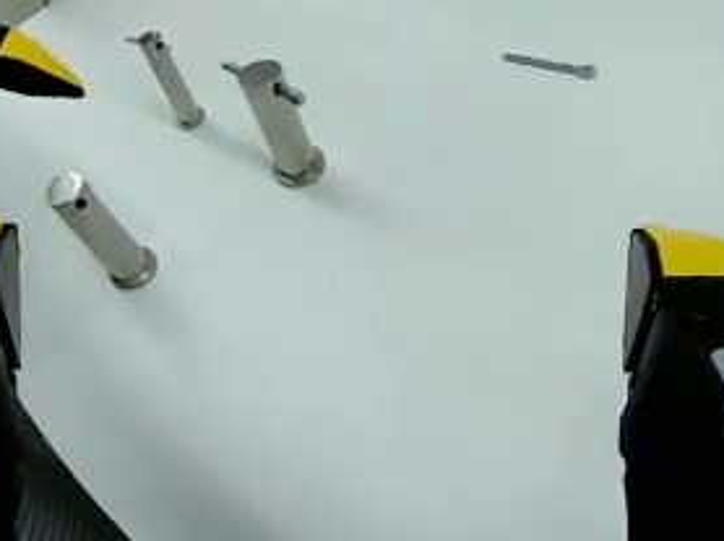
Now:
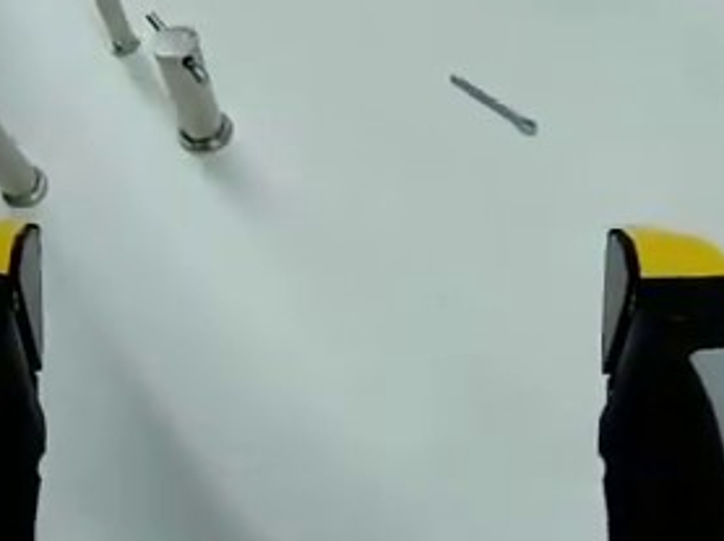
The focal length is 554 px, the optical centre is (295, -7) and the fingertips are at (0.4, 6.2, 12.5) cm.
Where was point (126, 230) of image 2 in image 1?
[249, 273]
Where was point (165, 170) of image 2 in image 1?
[269, 209]
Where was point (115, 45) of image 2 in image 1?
[182, 121]
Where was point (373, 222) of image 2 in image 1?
[481, 192]
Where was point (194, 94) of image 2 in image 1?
[286, 126]
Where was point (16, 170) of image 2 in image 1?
[125, 251]
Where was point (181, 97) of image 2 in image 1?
[272, 133]
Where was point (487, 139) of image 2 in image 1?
[552, 98]
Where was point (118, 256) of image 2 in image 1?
[249, 299]
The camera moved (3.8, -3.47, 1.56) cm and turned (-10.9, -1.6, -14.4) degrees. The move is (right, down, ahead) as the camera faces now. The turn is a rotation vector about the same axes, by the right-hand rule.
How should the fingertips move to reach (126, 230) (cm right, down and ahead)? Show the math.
Match in image 1: (249, 273)
Lens distortion: noticeable, but triangulation still works here
With the camera's turn undone = (249, 273) rotated by (10.9, 1.6, 14.4) degrees = (216, 135)
Disparity in y = 135 − 230 = -95 px
Pixels from centre = 135 − (-7) = 142 px
Depth = (focal length × move down − pixels from centre × move ahead) ÷ disparity = (554 × (-3.47) − 142 × 1.56) ÷ (-95) = (-1922.38 − 221.52) ÷ (-95) = -2143.9 ÷ (-95) = 22.6 cm
Right of the camera ≈ -7.6 cm
Down from the camera ≈ 10.7 cm
Offset = (right, down, depth) − fingertips = (-7.6, 10.7, 22.6) − (0.4, 6.2, 12.5) = (-8.0, 4.5, 10.1) cm
Would closing now pinch that exact spot? no
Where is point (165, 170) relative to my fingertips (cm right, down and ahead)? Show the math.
Match in image 1: (269, 209)
Lens distortion: small
With the camera's turn undone = (269, 209) rotated by (10.9, 1.6, 14.4) degrees = (248, 85)
Disparity in y = 85 − 170 = -85 px
Pixels from centre = 85 − (-7) = 92 px
Depth = (focal length × move down − pixels from centre × move ahead) ÷ disparity = (554 × (-3.47) − 92 × 1.56) ÷ (-85) = (-1922.38 − 143.52) ÷ (-85) = -2065.9 ÷ (-85) = 24.3 cm
Right of the camera ≈ -6.0 cm
Down from the camera ≈ 8.2 cm
Offset = (right, down, depth) − fingertips = (-6.0, 8.2, 24.3) − (0.4, 6.2, 12.5) = (-6.4, 2.0, 11.8) cm
Would closing now pinch that exact spot? no
